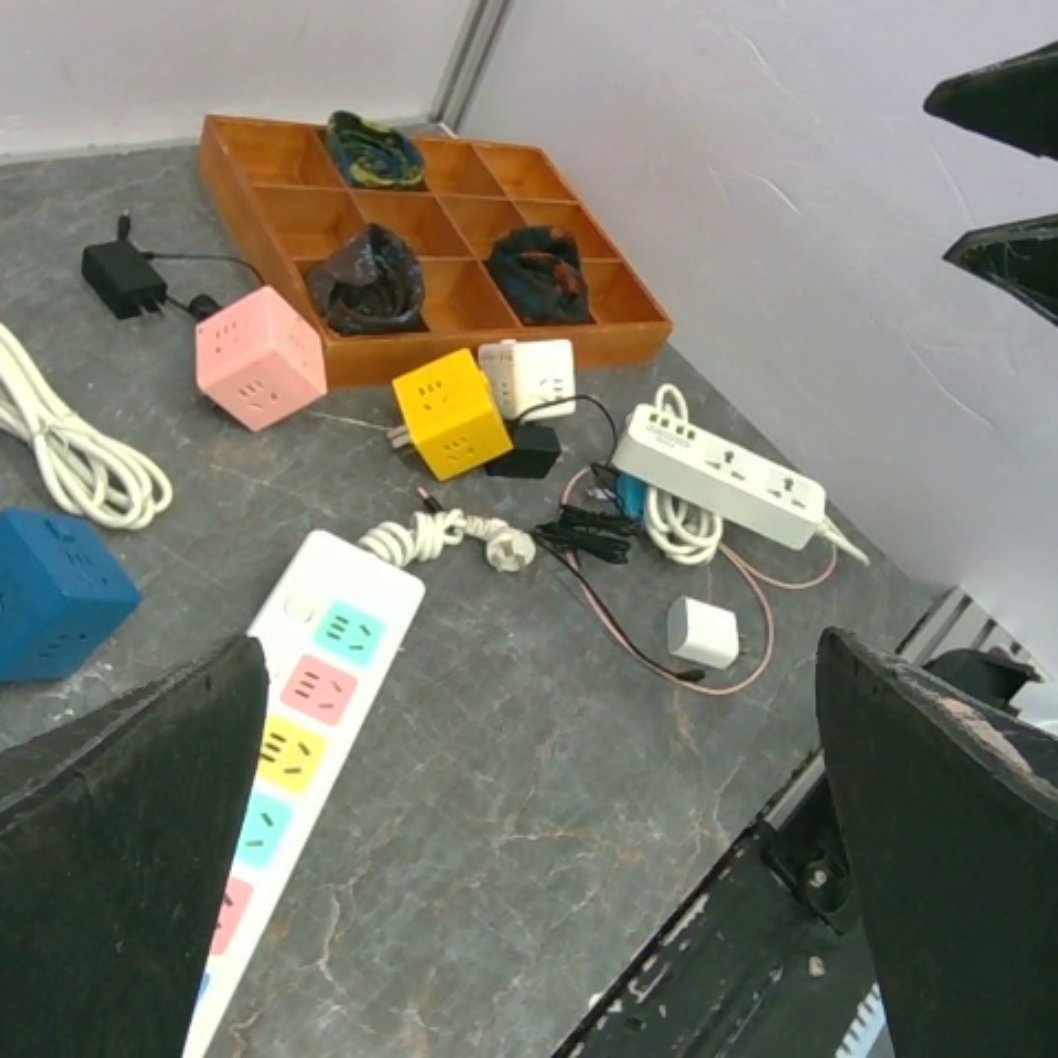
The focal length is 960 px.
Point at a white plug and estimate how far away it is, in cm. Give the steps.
Position in the image: (523, 364)
Edges: (526, 342), (526, 419)
Size in pixels = 419 − 342 = 77 px
True size ≈ 5.7 cm
Distance from the camera = focal length × true size ÷ size in pixels = 960 × 5.7 ÷ 77 = 71.1 cm
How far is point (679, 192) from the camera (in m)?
0.919
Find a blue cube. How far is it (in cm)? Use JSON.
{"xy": [29, 596], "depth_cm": 43.4}
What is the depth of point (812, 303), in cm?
87.7
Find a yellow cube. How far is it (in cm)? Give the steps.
Position in the image: (446, 402)
Edges: (430, 364), (473, 468)
Size in pixels = √((473 − 430)² + (468 − 364)²) = 113 px
True size ≈ 7.8 cm
Distance from the camera = focal length × true size ÷ size in pixels = 960 × 7.8 ÷ 113 = 66.3 cm
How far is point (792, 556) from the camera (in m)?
0.810
